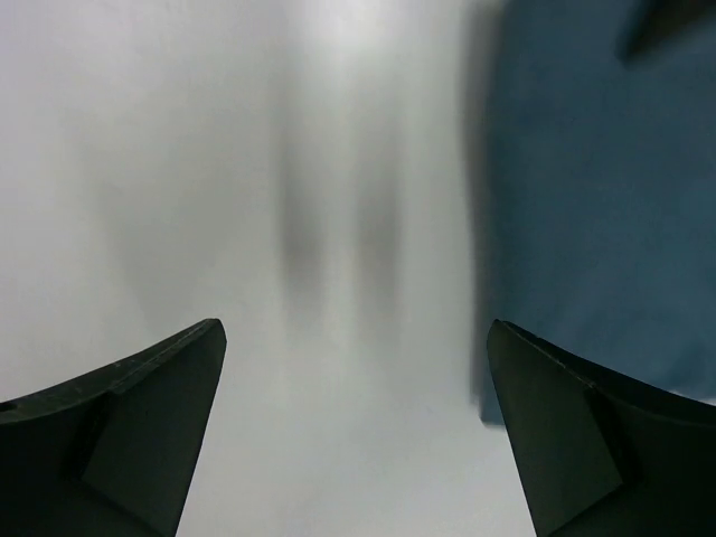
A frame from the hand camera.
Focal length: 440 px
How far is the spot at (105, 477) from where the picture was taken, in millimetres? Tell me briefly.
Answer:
About 80 mm from the camera.
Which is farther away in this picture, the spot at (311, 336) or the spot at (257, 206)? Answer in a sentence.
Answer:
The spot at (311, 336) is the more distant one.
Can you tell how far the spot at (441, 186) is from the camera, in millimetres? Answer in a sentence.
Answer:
It's 234 mm away.
